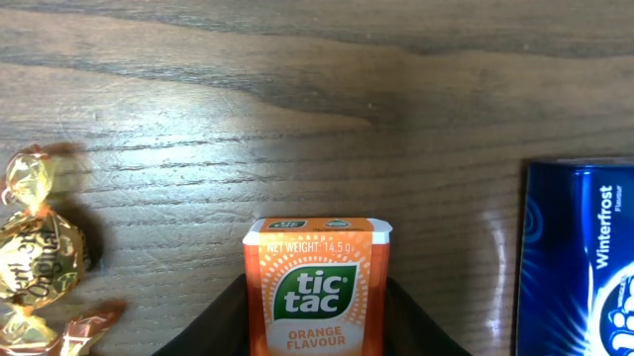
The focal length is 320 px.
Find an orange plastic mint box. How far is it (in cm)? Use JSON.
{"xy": [315, 258], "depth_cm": 7.8}
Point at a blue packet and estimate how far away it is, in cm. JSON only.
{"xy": [576, 303], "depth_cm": 8.4}
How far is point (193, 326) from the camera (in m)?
0.068
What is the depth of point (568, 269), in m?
0.085
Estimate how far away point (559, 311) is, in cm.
8.8
